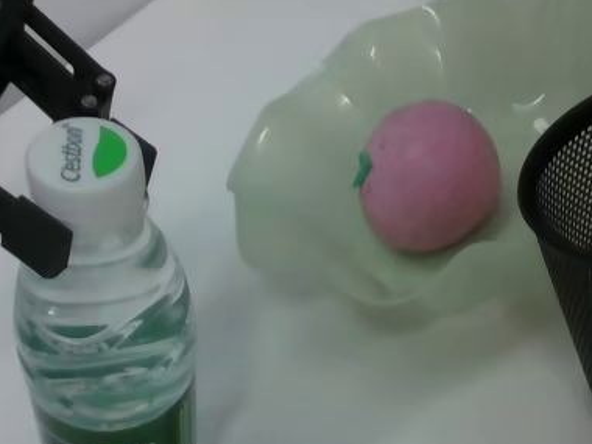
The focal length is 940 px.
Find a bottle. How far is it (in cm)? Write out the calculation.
Pixel: (108, 373)
Edges: (14, 324), (193, 321)
Size in the image = √((193 - 14)² + (324 - 321)²) = 179 px
Actual size ≈ 5.7 cm
Distance from the camera = focal length × actual size / size in the image = 940 × 5.7 / 179 = 29.9 cm
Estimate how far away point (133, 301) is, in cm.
29.4
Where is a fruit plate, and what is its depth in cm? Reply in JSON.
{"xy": [313, 256], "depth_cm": 40.0}
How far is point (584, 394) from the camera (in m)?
0.341
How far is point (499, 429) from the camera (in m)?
0.347
